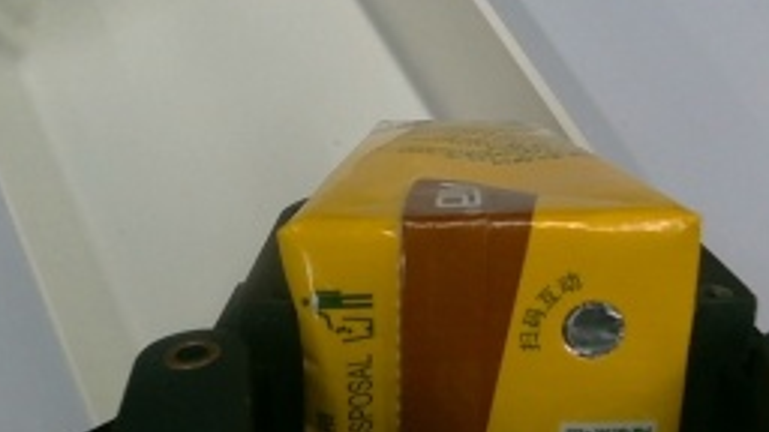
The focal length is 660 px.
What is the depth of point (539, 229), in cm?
6.8
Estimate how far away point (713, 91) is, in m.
0.329
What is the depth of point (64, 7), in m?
0.340
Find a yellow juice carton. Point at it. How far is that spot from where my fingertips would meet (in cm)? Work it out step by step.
Where the fingertips would meet: pixel (483, 262), depth ≈ 11.2 cm
Yellow juice carton: pixel (491, 262), depth ≈ 6.8 cm
Ahead = object depth - fingertip depth = 6.8 - 11.2 = -4.4 cm
Right of the fingertips ≈ -0.3 cm
Down from the fingertips ≈ -0.3 cm
Distance = sqrt(ahead^2 + right^2 + down^2) = sqrt((-4.4)^2 + (-0.3)^2 + (-0.3)^2) = 4.4 cm
